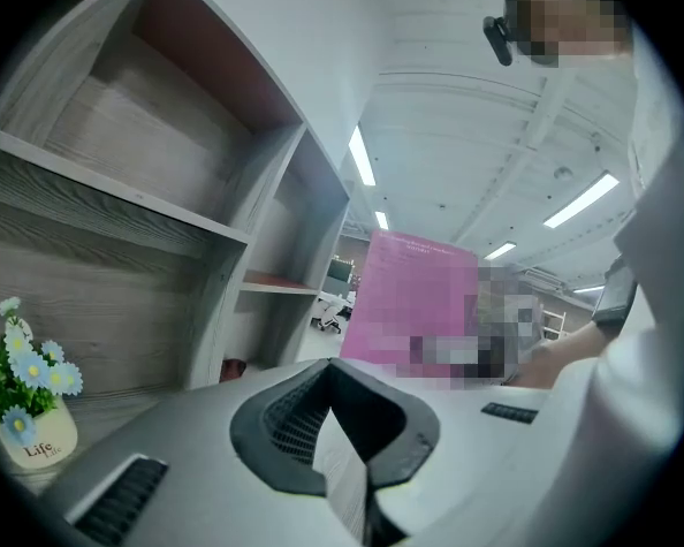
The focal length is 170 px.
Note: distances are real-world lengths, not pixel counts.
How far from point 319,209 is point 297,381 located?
1.592 ft

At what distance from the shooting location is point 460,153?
1.55 m

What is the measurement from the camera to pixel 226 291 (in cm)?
22.1

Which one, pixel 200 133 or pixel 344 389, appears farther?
pixel 200 133

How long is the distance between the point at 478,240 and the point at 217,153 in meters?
4.45

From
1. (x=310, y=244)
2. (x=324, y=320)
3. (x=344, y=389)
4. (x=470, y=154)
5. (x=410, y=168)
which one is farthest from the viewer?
(x=324, y=320)

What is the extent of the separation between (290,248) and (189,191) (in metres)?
0.31

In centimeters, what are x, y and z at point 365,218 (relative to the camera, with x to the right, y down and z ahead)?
(62.7, -145.2, 442.0)

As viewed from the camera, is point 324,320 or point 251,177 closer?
point 251,177

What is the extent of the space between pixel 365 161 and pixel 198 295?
2231mm

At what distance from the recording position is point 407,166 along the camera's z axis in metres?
2.13

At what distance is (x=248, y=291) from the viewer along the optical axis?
40.0 cm

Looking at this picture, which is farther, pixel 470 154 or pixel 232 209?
pixel 470 154

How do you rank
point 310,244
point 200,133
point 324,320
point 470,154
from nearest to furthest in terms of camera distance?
point 200,133, point 310,244, point 470,154, point 324,320

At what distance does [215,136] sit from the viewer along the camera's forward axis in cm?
20.8

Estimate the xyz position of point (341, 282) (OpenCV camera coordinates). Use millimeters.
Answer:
(-8, 148, 2768)

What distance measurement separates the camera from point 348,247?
5520mm

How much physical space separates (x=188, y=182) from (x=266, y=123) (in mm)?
170

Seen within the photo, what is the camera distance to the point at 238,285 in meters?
0.22

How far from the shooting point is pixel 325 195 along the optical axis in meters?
0.48

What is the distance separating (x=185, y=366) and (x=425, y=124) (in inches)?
93.81

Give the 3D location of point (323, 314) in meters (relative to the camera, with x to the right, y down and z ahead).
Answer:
(-0.408, 0.904, 3.707)

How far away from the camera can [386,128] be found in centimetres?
160.4
